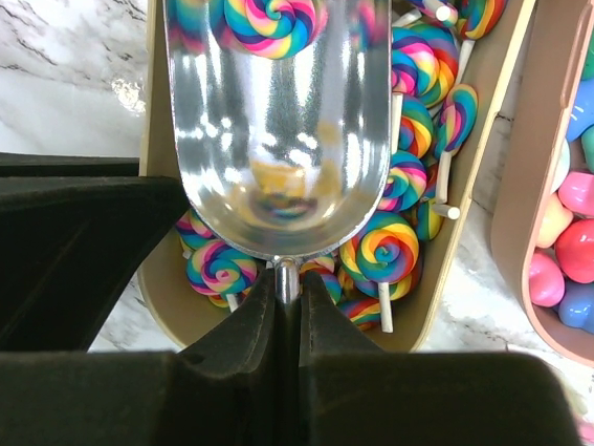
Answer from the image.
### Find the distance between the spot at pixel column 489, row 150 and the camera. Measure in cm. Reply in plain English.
The spot at pixel column 489, row 150 lies at roughly 15.6 cm from the camera.

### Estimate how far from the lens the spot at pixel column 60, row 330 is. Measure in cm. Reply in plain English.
The spot at pixel column 60, row 330 is at a depth of 11.7 cm.

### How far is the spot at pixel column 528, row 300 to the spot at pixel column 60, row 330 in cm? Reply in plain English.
A straight line from the spot at pixel column 528, row 300 to the spot at pixel column 60, row 330 would be 14.1 cm long.

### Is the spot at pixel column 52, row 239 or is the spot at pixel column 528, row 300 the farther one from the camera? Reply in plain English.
In terms of distance to the camera, between the spot at pixel column 52, row 239 and the spot at pixel column 528, row 300 the larger belongs to the spot at pixel column 528, row 300.

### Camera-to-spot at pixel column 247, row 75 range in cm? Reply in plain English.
The z-distance from the camera to the spot at pixel column 247, row 75 is 12.0 cm.

